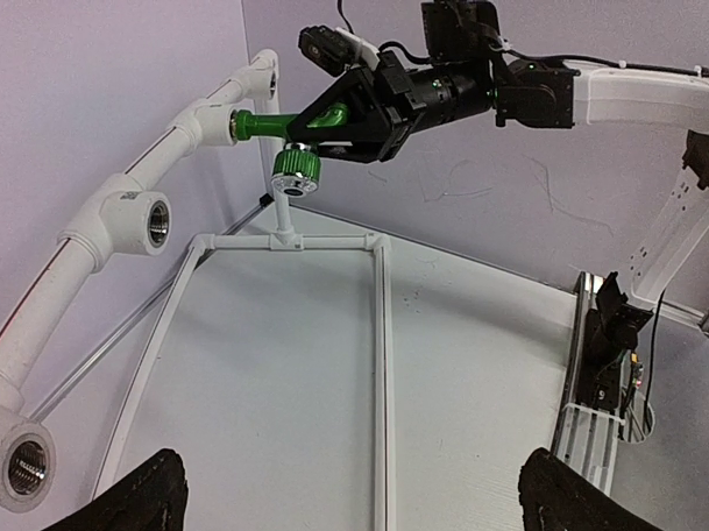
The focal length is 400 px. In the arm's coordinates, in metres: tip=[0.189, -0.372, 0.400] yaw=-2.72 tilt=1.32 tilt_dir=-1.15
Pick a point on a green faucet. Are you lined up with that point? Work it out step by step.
Green faucet: at (282, 124)
Where the gripper would land if it went straight down: below the picture
Gap right in the picture ≈ -0.062 m
Gap up in the picture ≈ 0.277 m
Picture right, in the arm's axes = (cos(yaw), sin(yaw)) = (cos(-2.72), sin(-2.72)) = (-0.912, -0.409)
Picture up, in the arm's axes = (-sin(yaw), cos(yaw)) = (0.409, -0.912)
Move = gap right × picture right + gap up × picture up = -0.062 × (-0.912, -0.409) + 0.277 × (0.409, -0.912) = (0.170, -0.227) m
Target = tip + move = (0.189, -0.372) + (0.170, -0.227) = (0.359, -0.599) m
Distance to move = √(0.170² + (-0.227)²) = 0.284 m
Lined up (within 0.02 m)? 0.284 ≥ 0.02, so no
